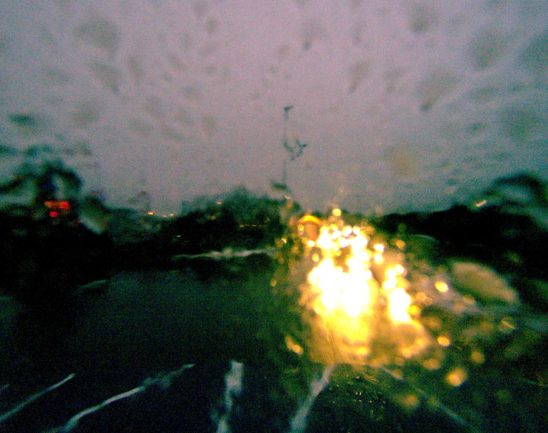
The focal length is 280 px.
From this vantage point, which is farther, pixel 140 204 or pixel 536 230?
pixel 140 204

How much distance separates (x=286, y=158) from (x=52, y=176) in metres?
12.5

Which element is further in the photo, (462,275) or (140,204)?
(140,204)

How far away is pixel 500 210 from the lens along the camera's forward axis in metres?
22.9

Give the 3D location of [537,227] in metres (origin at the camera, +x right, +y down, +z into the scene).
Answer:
(6.67, 0.29, 8.15)

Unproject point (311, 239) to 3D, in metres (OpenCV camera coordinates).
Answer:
(2.57, 1.71, 21.05)

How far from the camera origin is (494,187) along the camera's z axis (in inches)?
2859

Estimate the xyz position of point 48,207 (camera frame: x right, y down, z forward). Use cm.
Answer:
(-1165, -45, 1294)

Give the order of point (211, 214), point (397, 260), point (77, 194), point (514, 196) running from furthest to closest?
point (514, 196) > point (211, 214) > point (397, 260) > point (77, 194)

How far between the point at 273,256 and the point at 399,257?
351 inches

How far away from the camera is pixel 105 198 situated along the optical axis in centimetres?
3069

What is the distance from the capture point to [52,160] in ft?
43.6

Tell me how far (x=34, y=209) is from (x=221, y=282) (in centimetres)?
1269

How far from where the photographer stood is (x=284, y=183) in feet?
54.5

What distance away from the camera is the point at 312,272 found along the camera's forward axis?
10.2 m

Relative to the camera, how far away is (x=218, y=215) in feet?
98.8

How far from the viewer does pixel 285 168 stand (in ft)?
54.6

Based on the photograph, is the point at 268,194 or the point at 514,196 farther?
the point at 514,196

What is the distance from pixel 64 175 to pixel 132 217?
2420 inches

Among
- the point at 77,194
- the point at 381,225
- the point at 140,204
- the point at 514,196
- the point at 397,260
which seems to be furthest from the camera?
the point at 514,196

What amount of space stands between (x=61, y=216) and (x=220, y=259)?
8.75m

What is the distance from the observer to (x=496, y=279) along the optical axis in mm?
7002

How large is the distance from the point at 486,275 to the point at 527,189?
3167 inches
